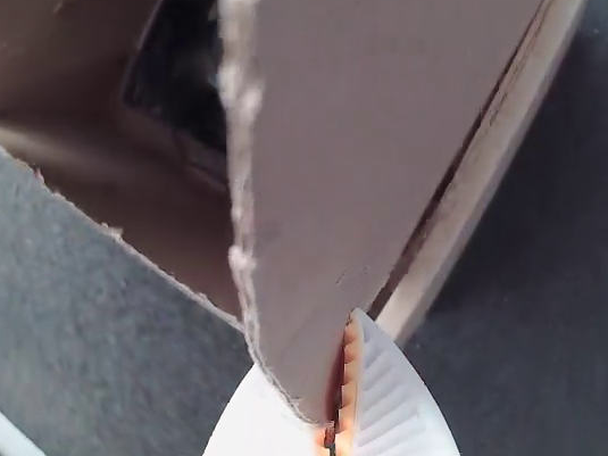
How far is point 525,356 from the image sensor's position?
21.3 cm

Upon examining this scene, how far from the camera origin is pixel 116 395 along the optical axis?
0.283 m

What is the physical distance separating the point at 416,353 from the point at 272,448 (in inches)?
5.05

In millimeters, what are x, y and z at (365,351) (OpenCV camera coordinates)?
(13, 26, 130)

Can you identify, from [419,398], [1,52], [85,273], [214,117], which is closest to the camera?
[419,398]

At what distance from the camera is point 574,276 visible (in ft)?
0.671

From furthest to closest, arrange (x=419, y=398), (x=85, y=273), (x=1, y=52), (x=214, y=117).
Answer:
(x=85, y=273) → (x=214, y=117) → (x=1, y=52) → (x=419, y=398)

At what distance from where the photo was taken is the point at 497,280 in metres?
0.215

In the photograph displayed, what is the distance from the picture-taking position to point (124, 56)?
0.251 m

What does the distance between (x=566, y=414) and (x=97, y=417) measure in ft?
0.727

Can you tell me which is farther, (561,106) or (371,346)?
(561,106)

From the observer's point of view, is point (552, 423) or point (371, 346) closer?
point (371, 346)

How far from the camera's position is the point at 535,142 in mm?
207

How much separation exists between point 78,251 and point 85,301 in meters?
0.024

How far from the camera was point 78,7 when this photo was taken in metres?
0.214

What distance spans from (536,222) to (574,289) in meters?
0.028

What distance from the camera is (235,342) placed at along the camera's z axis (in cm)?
25.5

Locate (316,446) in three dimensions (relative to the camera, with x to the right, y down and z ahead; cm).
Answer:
(0.2, 4.0, 11.0)

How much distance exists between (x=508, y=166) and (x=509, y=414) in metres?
0.092

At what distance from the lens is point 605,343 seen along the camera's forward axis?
7.93 inches

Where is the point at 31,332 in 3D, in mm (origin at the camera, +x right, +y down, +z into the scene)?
(-147, 56, 302)

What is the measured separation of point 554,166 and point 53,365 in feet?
0.840

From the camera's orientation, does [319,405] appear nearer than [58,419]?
Yes
